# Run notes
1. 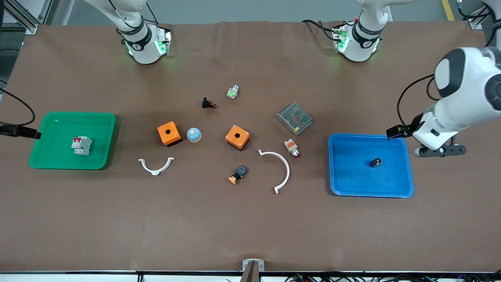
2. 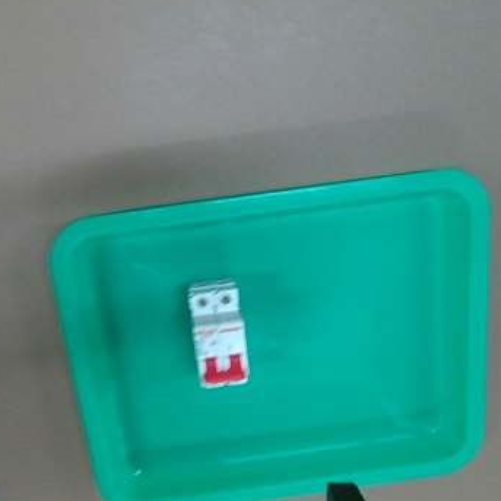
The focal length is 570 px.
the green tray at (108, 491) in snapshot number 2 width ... 334 mm
